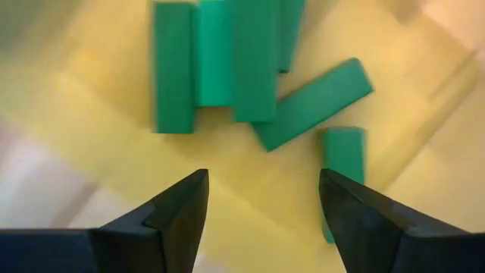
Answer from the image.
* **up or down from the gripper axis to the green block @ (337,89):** Up.
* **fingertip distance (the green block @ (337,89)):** 2.9 in.
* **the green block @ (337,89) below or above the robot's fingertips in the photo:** Above.
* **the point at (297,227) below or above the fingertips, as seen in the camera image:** Below.
